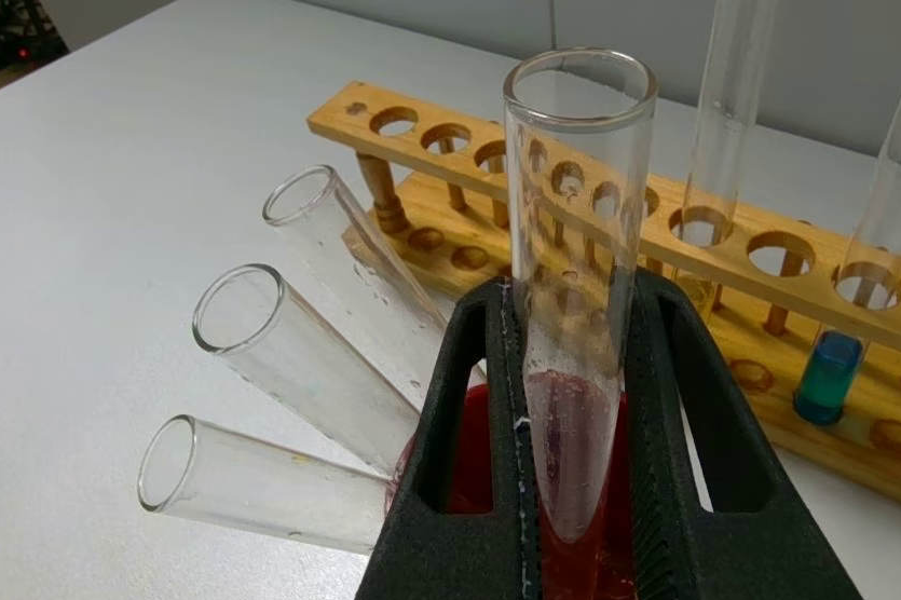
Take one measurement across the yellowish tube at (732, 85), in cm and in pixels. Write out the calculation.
Physical size ~ 1.6 cm
Endpoints: (703, 80), (760, 91)
Apparent size = sqrt((760 - 703)**2 + (91 - 80)**2) = 58 px
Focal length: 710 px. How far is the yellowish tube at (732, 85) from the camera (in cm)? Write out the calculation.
Distance from the camera = focal length * physical size / apparent size = 710 * 1.6 / 58 = 19.6 cm
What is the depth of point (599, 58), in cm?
10.9
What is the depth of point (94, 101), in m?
0.533
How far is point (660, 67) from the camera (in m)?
0.460
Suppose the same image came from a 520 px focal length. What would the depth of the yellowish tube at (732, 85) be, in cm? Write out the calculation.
Distance from the camera = focal length * physical size / apparent size = 520 * 1.6 / 58 = 14.3 cm
